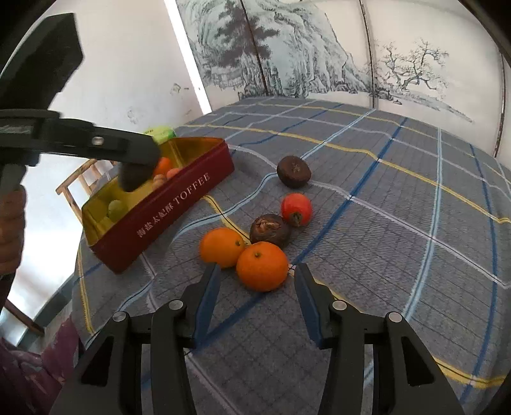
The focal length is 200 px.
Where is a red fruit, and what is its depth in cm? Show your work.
Location: (296, 209)
Edges: (296, 193), (296, 227)
Apparent size = 227 - 193 = 34 px
Actual size ≈ 3.2 cm
Distance = focal length * actual size / apparent size = 200 * 3.2 / 34 = 18.8 cm
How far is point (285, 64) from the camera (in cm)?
63.5
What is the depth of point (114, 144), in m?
0.084
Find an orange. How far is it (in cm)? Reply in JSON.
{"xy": [262, 267], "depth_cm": 13.5}
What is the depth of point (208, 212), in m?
0.217
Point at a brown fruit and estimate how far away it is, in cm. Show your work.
Location: (270, 231)
Edges: (251, 226), (291, 233)
Apparent size = sqrt((291 - 251)^2 + (233 - 226)^2) = 41 px
Actual size ≈ 3.7 cm
Distance = focal length * actual size / apparent size = 200 * 3.7 / 41 = 18.0 cm
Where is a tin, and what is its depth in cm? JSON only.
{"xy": [179, 198], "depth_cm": 23.1}
